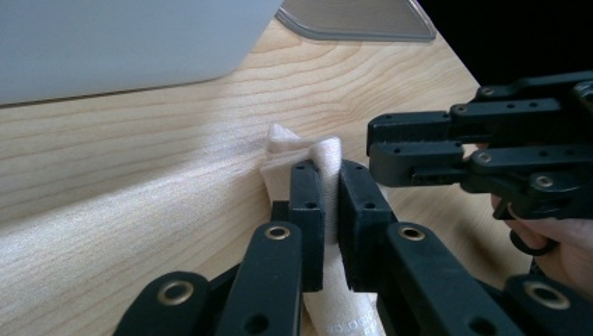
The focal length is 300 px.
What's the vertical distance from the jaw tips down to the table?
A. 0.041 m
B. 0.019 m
A.

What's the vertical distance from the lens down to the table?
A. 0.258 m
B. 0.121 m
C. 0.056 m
B.

